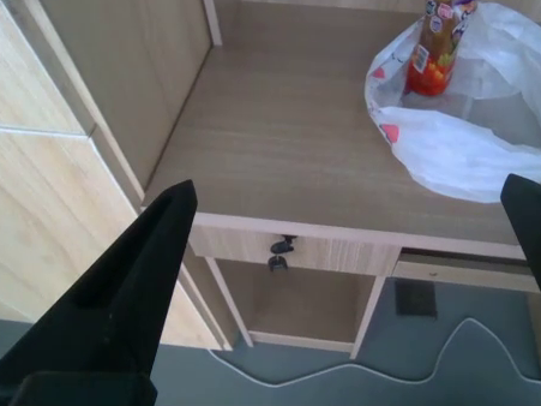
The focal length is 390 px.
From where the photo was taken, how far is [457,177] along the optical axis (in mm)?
428

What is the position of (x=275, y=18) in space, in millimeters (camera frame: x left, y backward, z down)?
(-11, -697, -319)

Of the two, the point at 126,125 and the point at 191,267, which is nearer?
the point at 126,125

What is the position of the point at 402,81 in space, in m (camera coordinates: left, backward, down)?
(-0.191, -0.557, -0.174)

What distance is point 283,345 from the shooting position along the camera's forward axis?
1.057 metres

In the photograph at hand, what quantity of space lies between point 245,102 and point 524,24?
400 millimetres

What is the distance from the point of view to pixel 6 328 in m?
1.165

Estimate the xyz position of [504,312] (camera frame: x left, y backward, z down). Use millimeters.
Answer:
(-664, -1056, 312)

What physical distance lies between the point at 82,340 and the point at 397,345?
1.091 meters

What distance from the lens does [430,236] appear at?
43.4 cm

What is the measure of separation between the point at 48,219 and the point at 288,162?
0.326 meters

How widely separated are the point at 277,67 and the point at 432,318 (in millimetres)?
822

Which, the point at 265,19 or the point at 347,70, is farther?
the point at 265,19

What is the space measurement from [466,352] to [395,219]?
2.551ft

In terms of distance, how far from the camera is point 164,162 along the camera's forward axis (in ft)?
1.719

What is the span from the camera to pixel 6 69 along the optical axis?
1.160 feet

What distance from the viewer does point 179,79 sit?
56.2cm

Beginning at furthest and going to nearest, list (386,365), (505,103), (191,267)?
1. (386,365)
2. (191,267)
3. (505,103)

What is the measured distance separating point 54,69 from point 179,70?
0.224 meters

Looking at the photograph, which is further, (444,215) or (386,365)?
(386,365)

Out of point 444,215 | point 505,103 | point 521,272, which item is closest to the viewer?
point 444,215

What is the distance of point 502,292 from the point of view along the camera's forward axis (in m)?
1.087

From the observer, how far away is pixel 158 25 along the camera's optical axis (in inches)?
19.35
